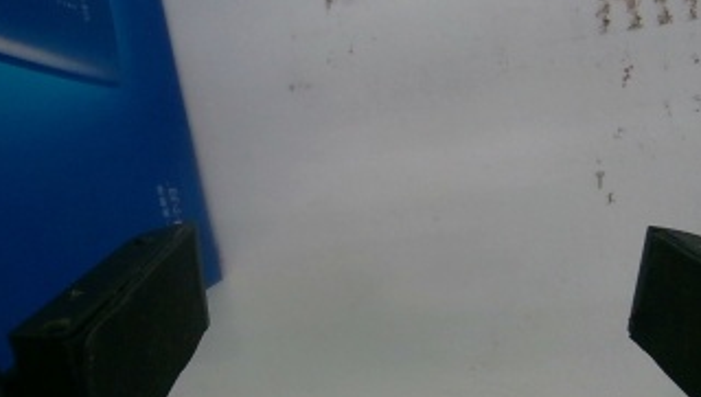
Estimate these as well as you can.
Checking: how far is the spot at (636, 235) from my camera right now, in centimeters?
20.6 cm

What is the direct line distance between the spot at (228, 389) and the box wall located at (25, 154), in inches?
6.4 in

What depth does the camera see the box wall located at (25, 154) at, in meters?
0.141 m

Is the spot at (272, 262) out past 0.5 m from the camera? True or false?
False

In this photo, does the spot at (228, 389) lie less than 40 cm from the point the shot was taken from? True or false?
True

